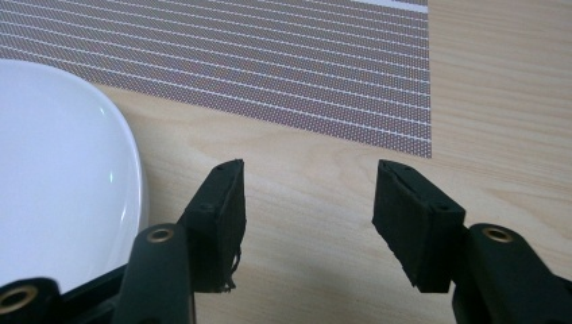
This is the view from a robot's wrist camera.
**What's the depth of the spot at (91,230) in this frame? Roughly is fine. Reply in plain English.**
In camera coordinates, the spot at (91,230) has a depth of 13 cm.

**I need the depth offset of the spot at (300,89) relative to the spot at (19,276), please. Roughly is fine. Reply in plain English.**
The depth of the spot at (300,89) exceeds that of the spot at (19,276) by 7 cm.

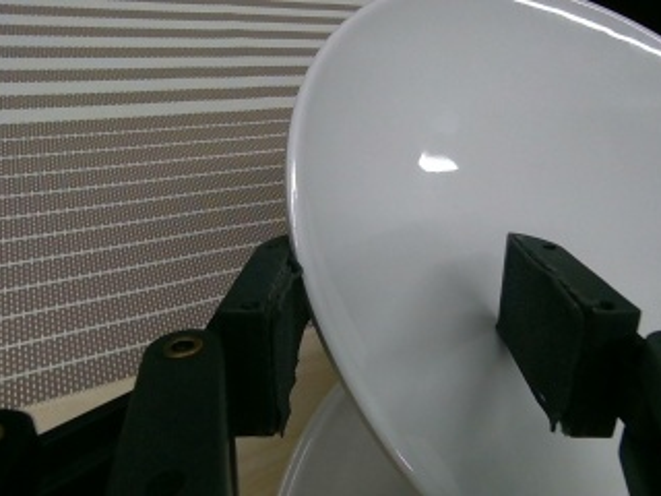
**What's the depth of the spot at (110,437) in this frame? Roughly is fine. Reply in plain English.**
In camera coordinates, the spot at (110,437) has a depth of 7 cm.

**I need the depth offset of the spot at (1,342) relative to the spot at (500,323), please. Roughly is fine. Reply in plain English.**
The depth of the spot at (1,342) exceeds that of the spot at (500,323) by 9 cm.

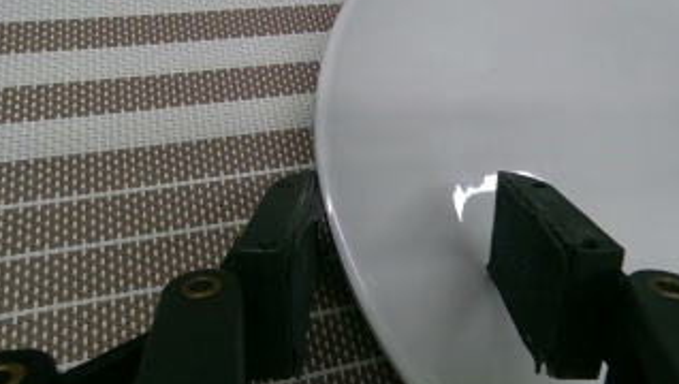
**What's the depth of the spot at (242,137) in this frame? Roughly is fine. Reply in plain English.**
In camera coordinates, the spot at (242,137) has a depth of 13 cm.

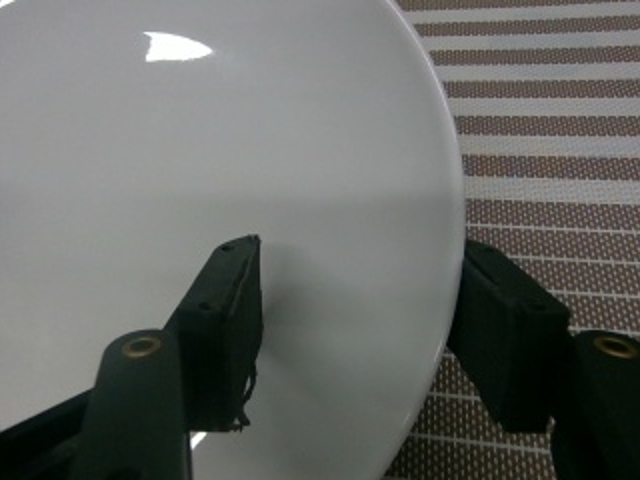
**What's the depth of the spot at (403,225) in this frame? Roughly is fine. Reply in plain English.**
In camera coordinates, the spot at (403,225) has a depth of 9 cm.

